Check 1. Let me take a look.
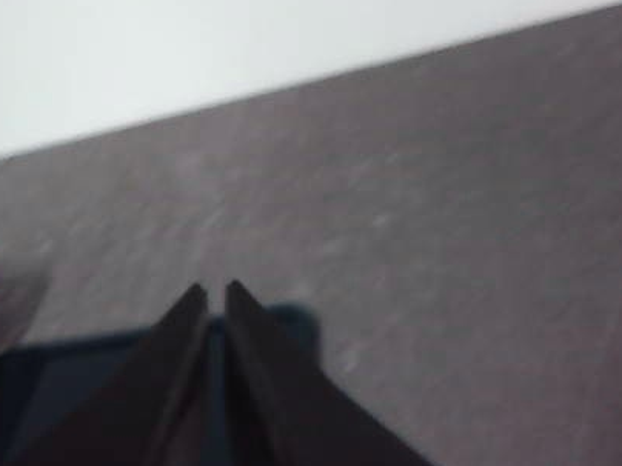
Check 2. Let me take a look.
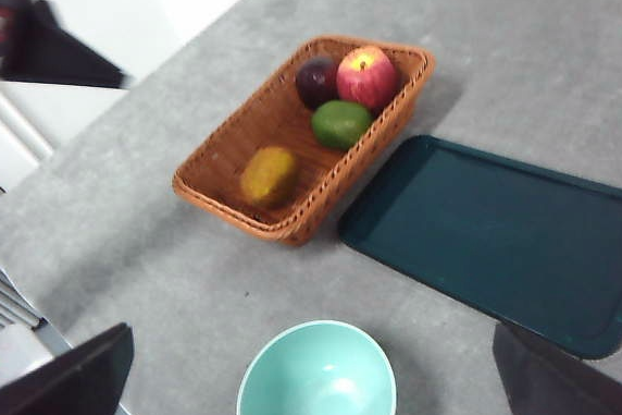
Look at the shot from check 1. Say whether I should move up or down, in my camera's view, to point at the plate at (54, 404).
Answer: down
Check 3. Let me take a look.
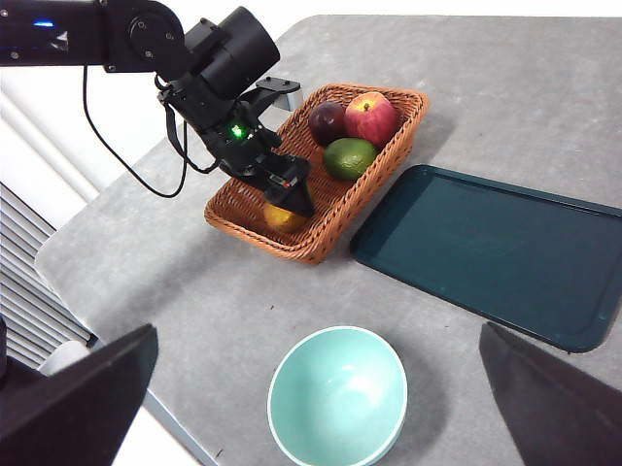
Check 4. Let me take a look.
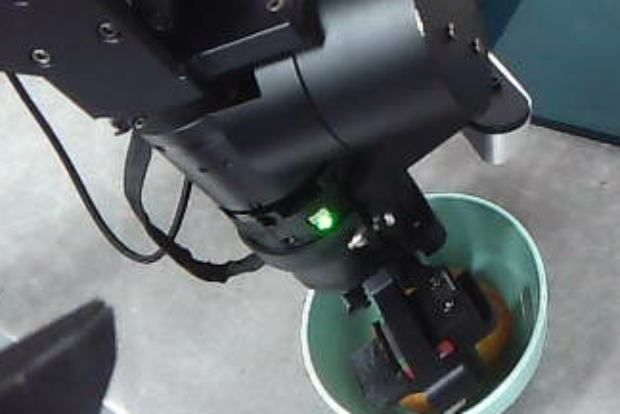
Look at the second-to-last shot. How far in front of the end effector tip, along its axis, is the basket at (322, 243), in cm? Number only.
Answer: 34.9
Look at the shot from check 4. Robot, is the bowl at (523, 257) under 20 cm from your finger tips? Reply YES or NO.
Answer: NO.
